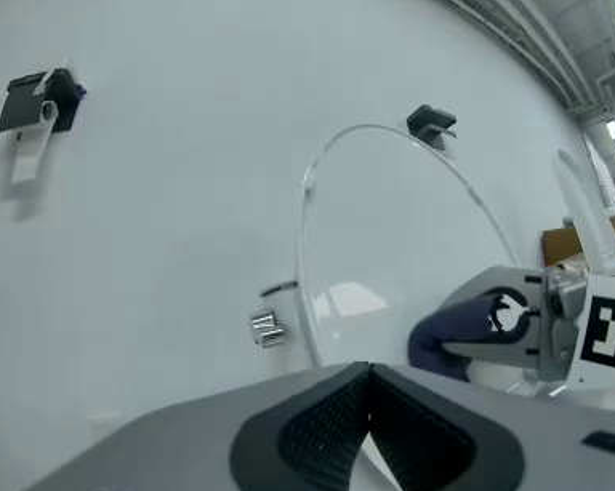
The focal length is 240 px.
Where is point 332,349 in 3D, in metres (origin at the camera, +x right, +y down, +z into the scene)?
(0.020, 0.097, 0.214)

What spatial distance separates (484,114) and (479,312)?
4.302ft

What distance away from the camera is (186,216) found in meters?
0.490

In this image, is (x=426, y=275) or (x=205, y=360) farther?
(x=205, y=360)

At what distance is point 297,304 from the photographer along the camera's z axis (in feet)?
0.740

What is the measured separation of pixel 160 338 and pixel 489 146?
138.1cm

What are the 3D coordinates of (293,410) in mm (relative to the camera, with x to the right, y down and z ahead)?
(-6, 52, 70)

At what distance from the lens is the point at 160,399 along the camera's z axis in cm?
40.8

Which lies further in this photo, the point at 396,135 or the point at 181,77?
the point at 181,77

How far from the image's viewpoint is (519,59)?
154.1 centimetres

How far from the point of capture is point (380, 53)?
77.3 cm

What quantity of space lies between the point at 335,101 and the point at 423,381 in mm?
748

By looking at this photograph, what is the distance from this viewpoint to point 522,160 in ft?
3.299

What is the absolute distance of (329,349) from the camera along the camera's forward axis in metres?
0.213

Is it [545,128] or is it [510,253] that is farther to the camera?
[545,128]

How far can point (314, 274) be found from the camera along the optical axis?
0.757 ft

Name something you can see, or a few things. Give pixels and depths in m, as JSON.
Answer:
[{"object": "white wall", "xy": [146, 165], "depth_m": 0.482}]

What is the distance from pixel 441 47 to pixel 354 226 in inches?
56.05
